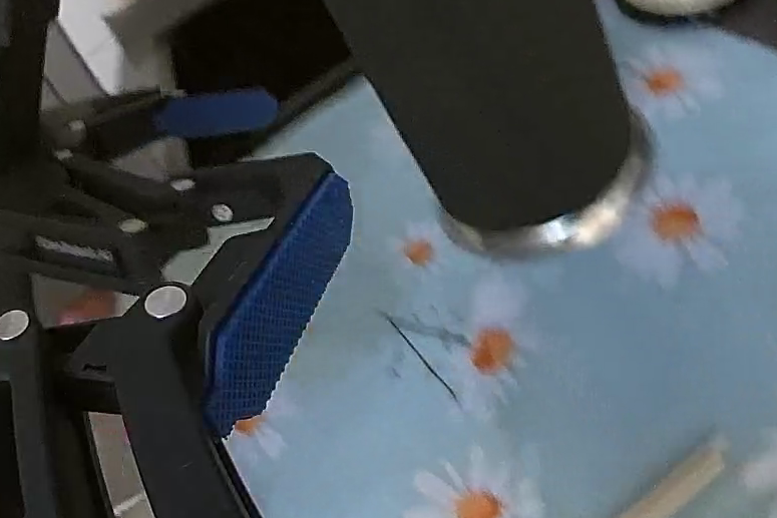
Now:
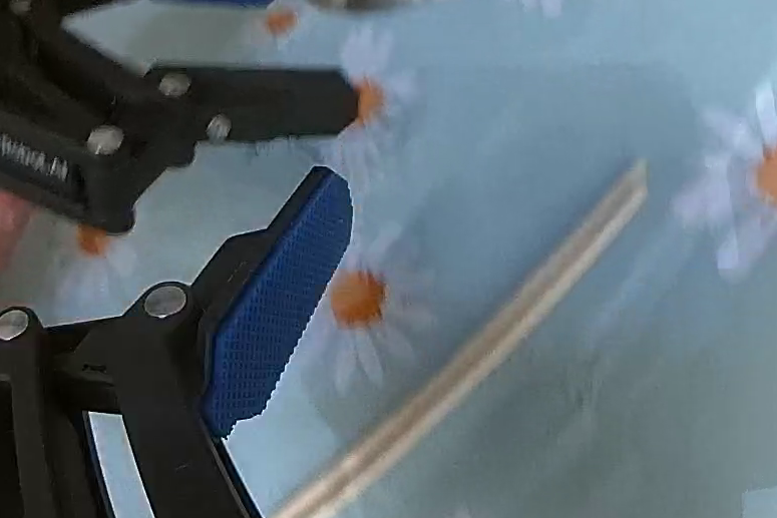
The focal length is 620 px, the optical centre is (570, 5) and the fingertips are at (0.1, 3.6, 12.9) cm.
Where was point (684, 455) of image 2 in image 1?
out of view
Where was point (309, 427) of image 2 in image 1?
out of view
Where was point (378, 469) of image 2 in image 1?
out of view
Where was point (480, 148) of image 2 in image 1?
[593, 405]
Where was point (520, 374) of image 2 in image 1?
out of view
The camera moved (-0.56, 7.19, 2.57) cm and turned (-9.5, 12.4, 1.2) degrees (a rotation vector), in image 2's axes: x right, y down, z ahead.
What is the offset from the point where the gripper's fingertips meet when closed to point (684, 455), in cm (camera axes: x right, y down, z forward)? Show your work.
In image 1: out of view, so can't triangulate
Estimated depth ≈ 11.7 cm
Right of the camera ≈ 2.7 cm
Down from the camera ≈ 10.8 cm
From the fingertips = (right, down, depth) - fingertips = (2.7, 10.8, 11.7) - (0.1, 3.6, 12.9) = (2.6, 7.2, -1.2) cm
Would the fingertips close on that exact spot? no
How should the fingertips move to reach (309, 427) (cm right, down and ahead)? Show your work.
In image 1: out of view, so can't triangulate
Estimated depth ≈ 13.1 cm
Right of the camera ≈ -7.3 cm
Down from the camera ≈ 11.7 cm
From the fingertips = (right, down, depth) - fingertips = (-7.3, 11.7, 13.1) - (0.1, 3.6, 12.9) = (-7.4, 8.1, 0.2) cm
Would the fingertips close on that exact spot? no
